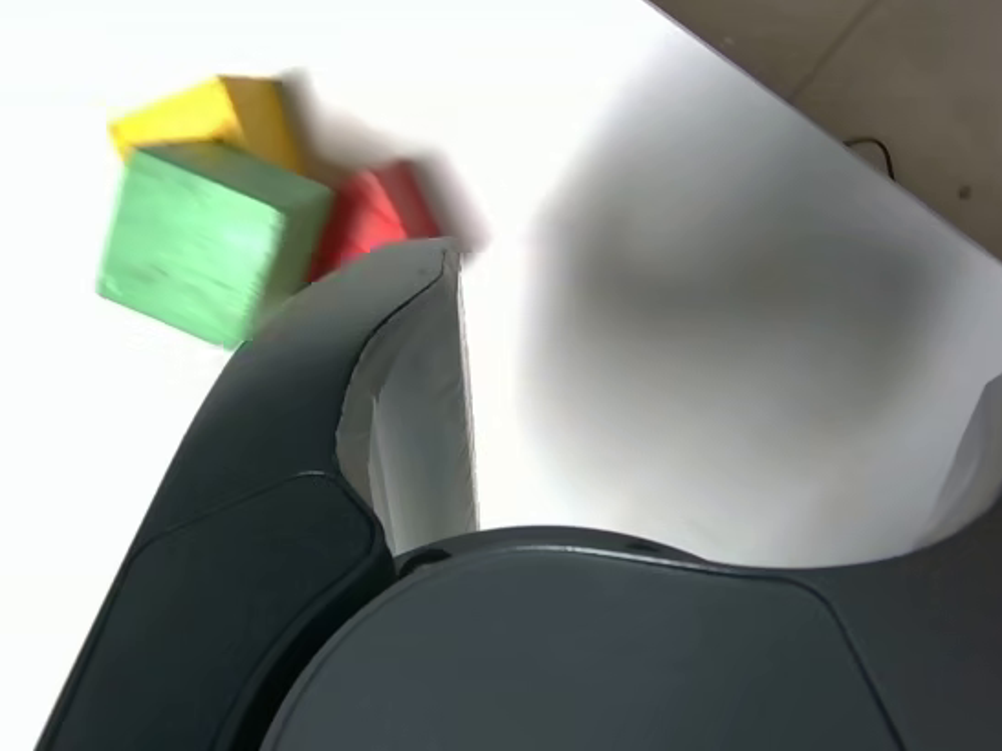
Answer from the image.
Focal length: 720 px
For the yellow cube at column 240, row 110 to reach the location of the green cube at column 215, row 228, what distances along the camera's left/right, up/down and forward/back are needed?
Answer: Left: 1 mm; down: 37 mm; back: 18 mm
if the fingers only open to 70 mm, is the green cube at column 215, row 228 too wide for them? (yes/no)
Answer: No
